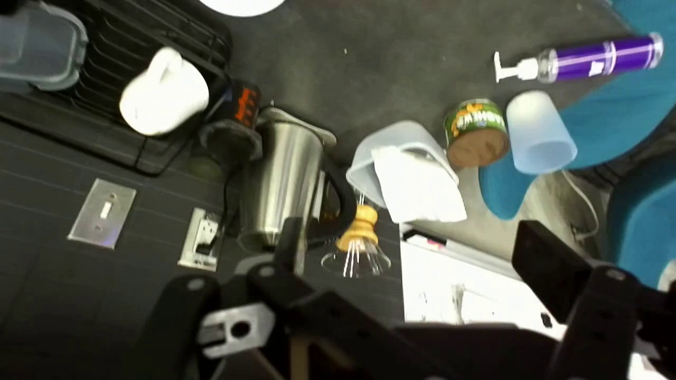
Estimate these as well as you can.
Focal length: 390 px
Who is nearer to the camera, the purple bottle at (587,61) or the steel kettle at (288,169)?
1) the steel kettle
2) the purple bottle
2) the purple bottle

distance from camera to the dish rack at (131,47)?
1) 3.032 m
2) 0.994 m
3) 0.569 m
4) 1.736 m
3) 0.569 m

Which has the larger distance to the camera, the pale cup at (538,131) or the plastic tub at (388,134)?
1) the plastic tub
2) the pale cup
1) the plastic tub

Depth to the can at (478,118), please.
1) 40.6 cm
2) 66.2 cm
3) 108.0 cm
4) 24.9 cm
2) 66.2 cm

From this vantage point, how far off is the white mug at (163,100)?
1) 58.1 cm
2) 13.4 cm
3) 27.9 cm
1) 58.1 cm

